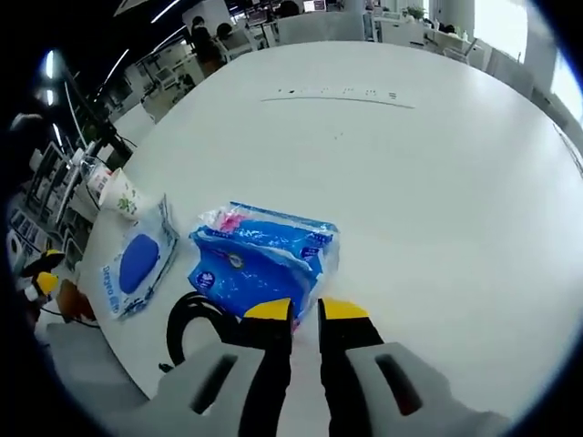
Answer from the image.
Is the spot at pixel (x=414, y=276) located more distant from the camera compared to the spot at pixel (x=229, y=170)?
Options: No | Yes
No
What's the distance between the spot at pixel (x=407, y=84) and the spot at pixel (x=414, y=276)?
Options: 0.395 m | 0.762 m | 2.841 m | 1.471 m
0.395 m
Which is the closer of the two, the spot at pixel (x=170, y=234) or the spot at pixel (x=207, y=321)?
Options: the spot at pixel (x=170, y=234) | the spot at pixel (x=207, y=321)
the spot at pixel (x=207, y=321)
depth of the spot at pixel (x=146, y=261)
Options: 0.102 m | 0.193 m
0.193 m
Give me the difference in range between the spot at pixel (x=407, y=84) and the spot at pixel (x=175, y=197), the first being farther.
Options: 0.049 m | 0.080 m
0.049 m
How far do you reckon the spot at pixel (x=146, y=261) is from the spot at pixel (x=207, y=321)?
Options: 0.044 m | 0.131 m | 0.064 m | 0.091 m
0.131 m
